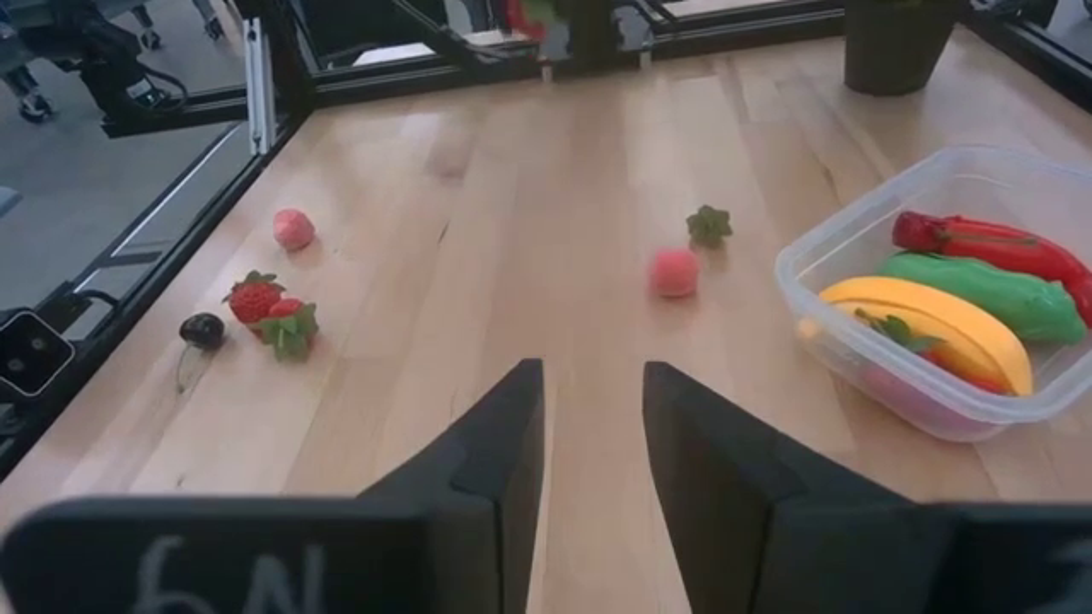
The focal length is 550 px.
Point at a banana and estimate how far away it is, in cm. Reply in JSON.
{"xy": [980, 352], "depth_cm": 24.0}
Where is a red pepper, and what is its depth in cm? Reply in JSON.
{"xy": [958, 236], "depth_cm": 28.9}
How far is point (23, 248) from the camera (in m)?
2.681
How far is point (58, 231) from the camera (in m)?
2.762
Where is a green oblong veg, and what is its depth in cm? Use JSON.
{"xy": [1033, 306], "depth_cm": 25.6}
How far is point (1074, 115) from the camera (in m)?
0.403
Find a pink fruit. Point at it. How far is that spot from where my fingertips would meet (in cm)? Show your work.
Where the fingertips would meet: at (595, 399), depth ~ 10.9 cm
Pink fruit: at (673, 273), depth ~ 32.8 cm
Forward = object depth - fingertip depth = 32.8 - 10.9 = 21.9 cm
Right of the fingertips ~ 6.7 cm
Down from the fingertips ~ -3.8 cm
Total distance = sqrt(forward**2 + right**2 + down**2) = sqrt(21.9**2 + 6.7**2 + (-3.8)**2) = 23.2 cm
